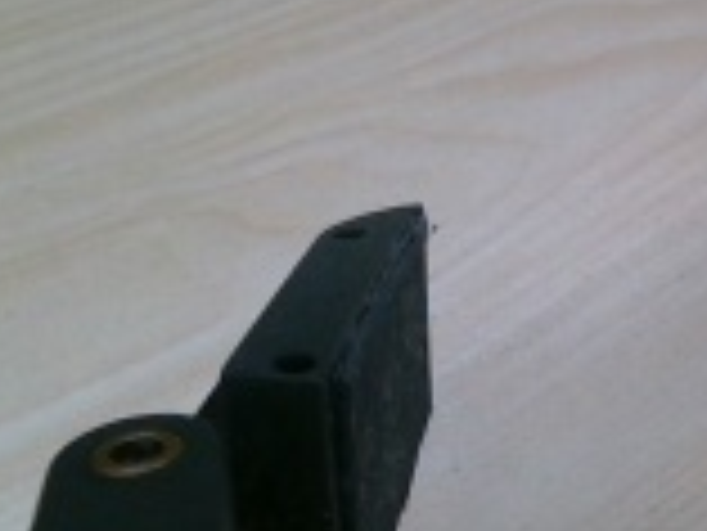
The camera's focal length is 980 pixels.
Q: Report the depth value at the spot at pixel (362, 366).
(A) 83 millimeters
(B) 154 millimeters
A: A
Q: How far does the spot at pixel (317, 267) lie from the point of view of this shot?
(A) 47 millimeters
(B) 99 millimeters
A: B
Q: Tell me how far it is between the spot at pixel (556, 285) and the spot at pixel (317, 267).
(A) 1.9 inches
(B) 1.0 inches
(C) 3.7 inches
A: C
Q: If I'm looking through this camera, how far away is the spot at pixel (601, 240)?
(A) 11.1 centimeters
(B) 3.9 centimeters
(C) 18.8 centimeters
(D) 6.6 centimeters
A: C
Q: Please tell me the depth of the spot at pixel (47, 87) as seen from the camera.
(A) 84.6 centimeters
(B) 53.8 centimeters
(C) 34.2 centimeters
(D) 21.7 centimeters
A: D
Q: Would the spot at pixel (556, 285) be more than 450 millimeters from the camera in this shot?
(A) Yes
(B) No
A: B
